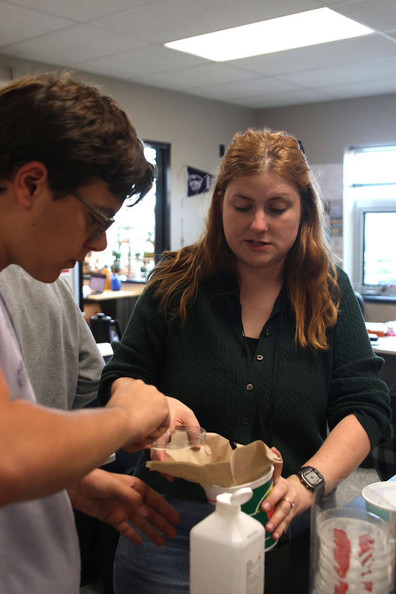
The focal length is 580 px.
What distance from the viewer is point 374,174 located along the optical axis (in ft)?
20.3

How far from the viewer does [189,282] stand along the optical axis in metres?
1.49

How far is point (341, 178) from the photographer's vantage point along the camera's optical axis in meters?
6.24

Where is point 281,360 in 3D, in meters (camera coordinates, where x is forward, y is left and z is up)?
(1.35, -0.20, -0.15)

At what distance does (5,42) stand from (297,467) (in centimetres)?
391

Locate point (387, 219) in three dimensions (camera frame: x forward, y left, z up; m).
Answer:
(6.16, -2.02, 0.82)

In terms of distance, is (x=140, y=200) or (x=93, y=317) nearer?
(x=140, y=200)

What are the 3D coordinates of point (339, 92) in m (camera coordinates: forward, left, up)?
(5.74, -1.41, 2.04)

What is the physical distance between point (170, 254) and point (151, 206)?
14.8 ft

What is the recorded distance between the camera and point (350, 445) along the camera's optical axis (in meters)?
1.27

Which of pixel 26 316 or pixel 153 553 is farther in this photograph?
pixel 26 316

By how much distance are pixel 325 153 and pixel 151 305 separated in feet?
17.4

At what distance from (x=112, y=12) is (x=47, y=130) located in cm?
303

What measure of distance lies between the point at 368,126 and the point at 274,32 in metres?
2.41

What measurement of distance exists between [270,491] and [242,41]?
12.6ft

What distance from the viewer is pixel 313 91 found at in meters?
5.73

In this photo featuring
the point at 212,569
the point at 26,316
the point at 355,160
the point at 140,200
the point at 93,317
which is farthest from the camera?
the point at 355,160

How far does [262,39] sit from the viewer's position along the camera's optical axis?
13.4ft

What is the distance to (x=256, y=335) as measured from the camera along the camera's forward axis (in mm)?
1410

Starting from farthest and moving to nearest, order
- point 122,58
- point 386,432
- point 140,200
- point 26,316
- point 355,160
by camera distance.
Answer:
point 355,160 > point 122,58 > point 26,316 > point 386,432 > point 140,200

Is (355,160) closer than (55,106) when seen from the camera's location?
No

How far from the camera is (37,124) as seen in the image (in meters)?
0.79

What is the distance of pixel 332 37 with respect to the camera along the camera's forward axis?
402 centimetres
